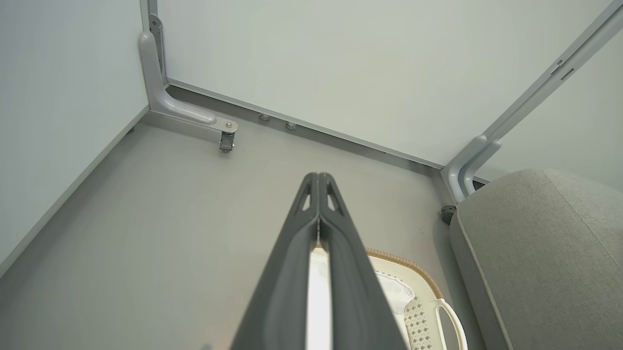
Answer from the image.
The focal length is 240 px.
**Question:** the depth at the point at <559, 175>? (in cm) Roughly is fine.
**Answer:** 48

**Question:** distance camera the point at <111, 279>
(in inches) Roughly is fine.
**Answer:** 15

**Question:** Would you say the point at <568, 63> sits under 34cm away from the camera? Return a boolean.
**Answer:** false

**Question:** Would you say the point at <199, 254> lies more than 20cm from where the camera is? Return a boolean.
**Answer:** true

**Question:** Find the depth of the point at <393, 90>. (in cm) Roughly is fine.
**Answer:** 64

